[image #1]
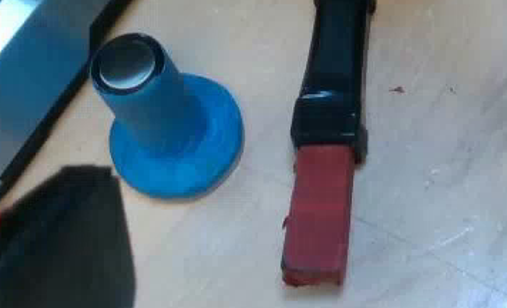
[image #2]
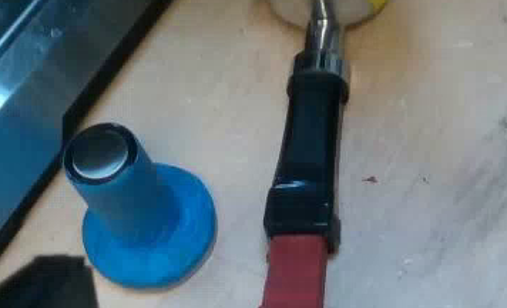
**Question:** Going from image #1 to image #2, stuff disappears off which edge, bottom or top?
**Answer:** bottom

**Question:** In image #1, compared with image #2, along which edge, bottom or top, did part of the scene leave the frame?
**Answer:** top

